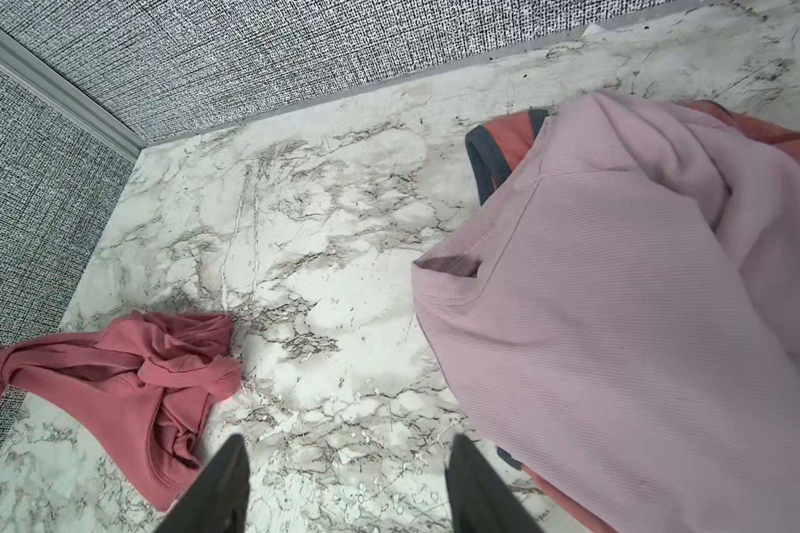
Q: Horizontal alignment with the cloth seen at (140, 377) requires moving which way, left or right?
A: left
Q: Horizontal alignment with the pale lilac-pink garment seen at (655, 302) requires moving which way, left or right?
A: right
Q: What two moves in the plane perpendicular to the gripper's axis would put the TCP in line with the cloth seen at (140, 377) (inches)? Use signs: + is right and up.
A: (-8.4, -7.8)
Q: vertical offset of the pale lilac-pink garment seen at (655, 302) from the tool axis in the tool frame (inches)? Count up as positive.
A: -0.8
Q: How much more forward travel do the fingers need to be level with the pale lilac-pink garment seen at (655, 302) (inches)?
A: 3.6
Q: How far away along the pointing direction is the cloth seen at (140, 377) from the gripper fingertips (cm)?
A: 22.6
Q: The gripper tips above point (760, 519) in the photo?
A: yes
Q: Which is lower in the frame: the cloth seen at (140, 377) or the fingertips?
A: the fingertips
